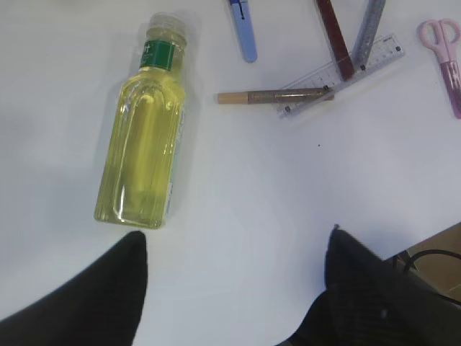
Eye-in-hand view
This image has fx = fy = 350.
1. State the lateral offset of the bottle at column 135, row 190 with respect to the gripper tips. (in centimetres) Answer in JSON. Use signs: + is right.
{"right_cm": -8.6}
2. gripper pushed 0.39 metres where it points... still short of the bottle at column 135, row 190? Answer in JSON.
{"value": false}
